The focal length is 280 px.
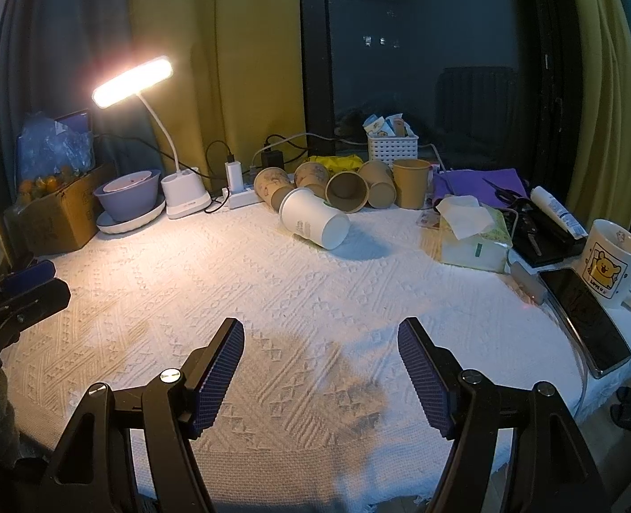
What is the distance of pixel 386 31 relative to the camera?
0.499 metres

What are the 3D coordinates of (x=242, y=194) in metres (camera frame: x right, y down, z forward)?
(-0.147, -0.123, 0.529)

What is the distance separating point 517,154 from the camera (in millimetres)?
780

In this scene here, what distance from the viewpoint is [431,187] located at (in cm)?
51.5

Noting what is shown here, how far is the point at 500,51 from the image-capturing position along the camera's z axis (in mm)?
563

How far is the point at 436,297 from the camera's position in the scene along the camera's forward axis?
277 millimetres

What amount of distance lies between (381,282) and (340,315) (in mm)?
70

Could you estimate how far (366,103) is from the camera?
0.595 m

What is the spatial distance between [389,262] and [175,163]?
0.495 meters

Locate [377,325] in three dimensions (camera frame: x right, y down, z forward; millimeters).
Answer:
(60, 67, 255)

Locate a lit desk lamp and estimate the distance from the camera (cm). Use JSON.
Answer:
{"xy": [187, 193], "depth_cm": 54.3}

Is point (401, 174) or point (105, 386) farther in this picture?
point (401, 174)

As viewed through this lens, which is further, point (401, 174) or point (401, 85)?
point (401, 85)

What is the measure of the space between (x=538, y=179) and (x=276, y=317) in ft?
3.381

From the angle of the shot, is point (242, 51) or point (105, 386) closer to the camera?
point (105, 386)

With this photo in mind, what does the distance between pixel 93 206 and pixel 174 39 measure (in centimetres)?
39.8

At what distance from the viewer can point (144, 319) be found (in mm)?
274

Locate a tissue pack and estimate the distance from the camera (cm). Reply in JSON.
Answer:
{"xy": [476, 242], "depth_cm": 28.5}

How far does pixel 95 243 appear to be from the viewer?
0.439m
